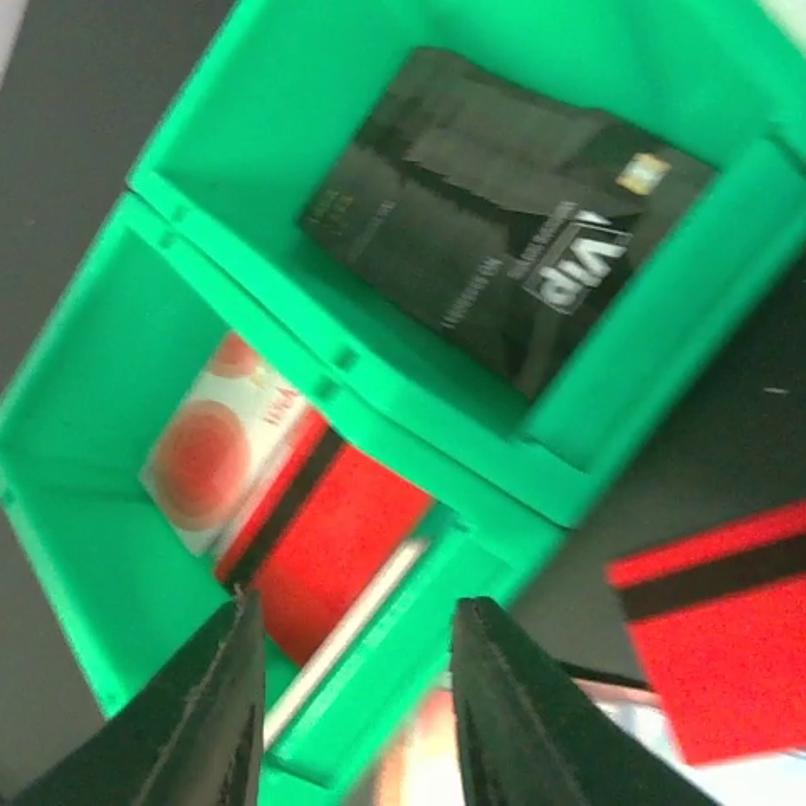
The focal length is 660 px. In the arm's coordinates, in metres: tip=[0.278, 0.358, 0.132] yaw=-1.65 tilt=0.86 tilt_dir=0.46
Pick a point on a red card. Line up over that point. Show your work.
Red card: pixel (754, 617)
Where the gripper would land: (573, 603)
Offset right in the picture ≈ 0.047 m
Offset up in the picture ≈ -0.002 m
Picture right, in the arm's axes = (cos(yaw), sin(yaw)) = (cos(-1.65), sin(-1.65)) = (-0.079, -0.997)
Picture up, in the arm's axes = (-sin(yaw), cos(yaw)) = (0.997, -0.079)
Move = offset right × picture right + offset up × picture up = 0.047 × (-0.079, -0.997) + (-0.002) × (0.997, -0.079) = (-0.006, -0.047) m
Target = tip + move = (0.278, 0.358) + (-0.006, -0.047) = (0.272, 0.311) m
Distance to move = √((-0.006)² + (-0.047)²) = 0.047 m
Already lined up (within 0.02 m)? 0.047 ≥ 0.02, so no
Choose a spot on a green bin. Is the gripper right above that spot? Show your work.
Green bin: pixel (702, 71)
Where the gripper would land: (573, 603)
Offset right in the picture ≈ 0.055 m
Offset up in the picture ≈ 0.127 m
Picture right, in the arm's axes = (cos(yaw), sin(yaw)) = (cos(-1.65), sin(-1.65)) = (-0.079, -0.997)
Picture up, in the arm's axes = (-sin(yaw), cos(yaw)) = (0.997, -0.079)
Move = offset right × picture right + offset up × picture up = 0.055 × (-0.079, -0.997) + 0.127 × (0.997, -0.079) = (0.122, -0.065) m
Target = tip + move = (0.278, 0.358) + (0.122, -0.065) = (0.400, 0.293) m
Distance to move = √(0.122² + (-0.065)²) = 0.138 m
Lined up (within 0.02 m)? 0.138 ≥ 0.02, so no
